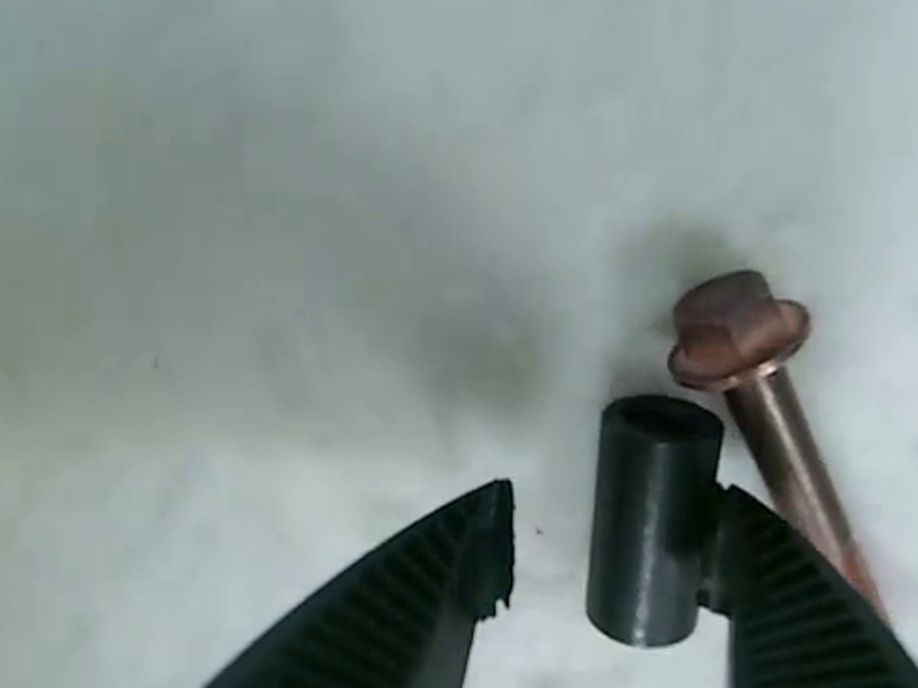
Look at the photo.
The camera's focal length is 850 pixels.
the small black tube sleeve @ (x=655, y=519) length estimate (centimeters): 3.7
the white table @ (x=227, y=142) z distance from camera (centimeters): 11.7
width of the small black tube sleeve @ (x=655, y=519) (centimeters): 1.8
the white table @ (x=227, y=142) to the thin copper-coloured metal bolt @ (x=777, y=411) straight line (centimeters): 8.6
